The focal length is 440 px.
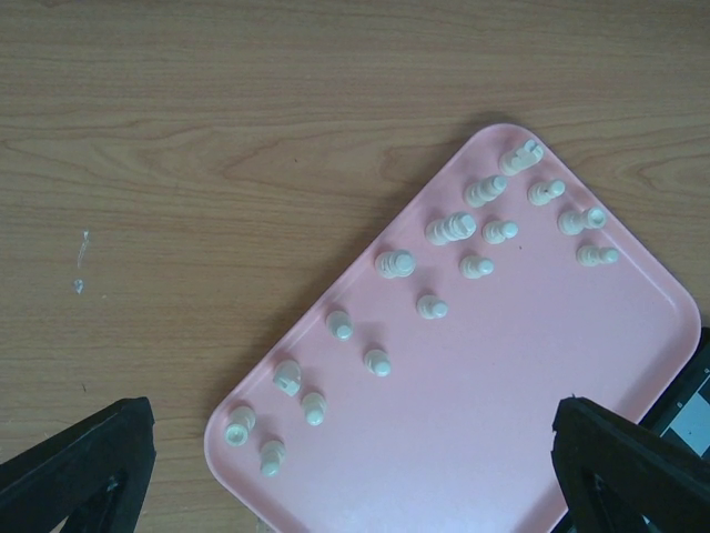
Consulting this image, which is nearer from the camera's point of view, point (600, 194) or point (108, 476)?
point (108, 476)

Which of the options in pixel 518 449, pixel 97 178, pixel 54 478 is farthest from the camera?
pixel 518 449

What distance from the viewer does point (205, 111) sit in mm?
286

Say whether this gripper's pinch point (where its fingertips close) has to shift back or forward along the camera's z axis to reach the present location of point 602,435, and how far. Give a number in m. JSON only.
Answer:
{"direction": "back", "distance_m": 0.019}

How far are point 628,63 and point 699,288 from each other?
176mm

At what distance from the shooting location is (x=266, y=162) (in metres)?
0.289

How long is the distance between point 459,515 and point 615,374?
5.84 inches

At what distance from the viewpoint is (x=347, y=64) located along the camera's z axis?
0.297 meters

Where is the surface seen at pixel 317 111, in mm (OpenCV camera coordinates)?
(-22, -107, 294)

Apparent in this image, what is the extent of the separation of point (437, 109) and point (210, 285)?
19.7 cm

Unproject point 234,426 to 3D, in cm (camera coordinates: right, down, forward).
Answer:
(-6.7, 9.1, 24.9)

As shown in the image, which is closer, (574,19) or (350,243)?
(350,243)

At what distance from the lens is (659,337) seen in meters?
0.313

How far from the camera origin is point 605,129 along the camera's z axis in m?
0.317

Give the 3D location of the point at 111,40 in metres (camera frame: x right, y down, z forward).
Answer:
(-0.157, -0.149, 0.281)

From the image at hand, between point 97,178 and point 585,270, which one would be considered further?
point 585,270

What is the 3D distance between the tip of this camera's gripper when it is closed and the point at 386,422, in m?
0.207

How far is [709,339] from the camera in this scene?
0.308 m

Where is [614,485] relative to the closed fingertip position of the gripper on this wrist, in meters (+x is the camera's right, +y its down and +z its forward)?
(0.044, 0.003, -0.022)

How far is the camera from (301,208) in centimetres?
29.0

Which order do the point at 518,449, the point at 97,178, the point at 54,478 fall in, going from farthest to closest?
the point at 518,449 > the point at 97,178 > the point at 54,478

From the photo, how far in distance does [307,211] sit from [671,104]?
28.6 centimetres

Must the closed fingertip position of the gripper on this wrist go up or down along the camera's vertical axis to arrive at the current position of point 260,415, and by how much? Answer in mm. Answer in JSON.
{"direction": "down", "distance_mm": 60}

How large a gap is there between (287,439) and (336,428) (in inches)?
1.28

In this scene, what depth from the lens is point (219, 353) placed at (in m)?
0.281

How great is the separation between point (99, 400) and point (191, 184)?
14.9cm

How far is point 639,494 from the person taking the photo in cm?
6.7
